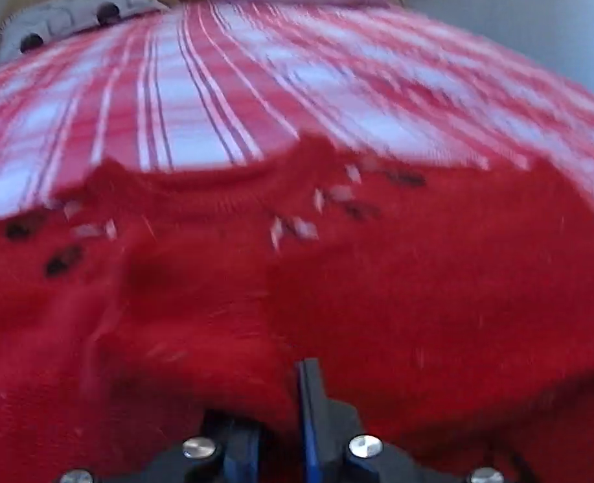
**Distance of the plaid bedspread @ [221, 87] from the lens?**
0.453 m.

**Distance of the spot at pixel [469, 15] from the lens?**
1.726 m.

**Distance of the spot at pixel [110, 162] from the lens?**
0.262 m.

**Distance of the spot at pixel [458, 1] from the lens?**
1.672 m.

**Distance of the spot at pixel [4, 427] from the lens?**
0.112 m.

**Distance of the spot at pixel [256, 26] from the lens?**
0.808 m.

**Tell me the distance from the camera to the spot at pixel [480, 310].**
0.170 m.

